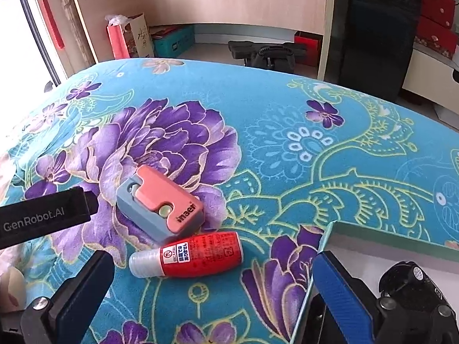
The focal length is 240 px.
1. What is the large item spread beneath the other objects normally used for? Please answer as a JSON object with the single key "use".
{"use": "covering a table to protect and decorate its surface"}
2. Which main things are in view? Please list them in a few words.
Tablecloth, red bottle, grey and coral object, open box, black item, gripper fingers.
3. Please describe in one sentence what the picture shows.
A gripper is positioned above a table covered with a blue floral cloth, on which lie a small red bottle with a pale cap, a grey and coral-coloured object, and an open box holding a black item.
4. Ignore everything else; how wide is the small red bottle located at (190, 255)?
approx. 0.026 m
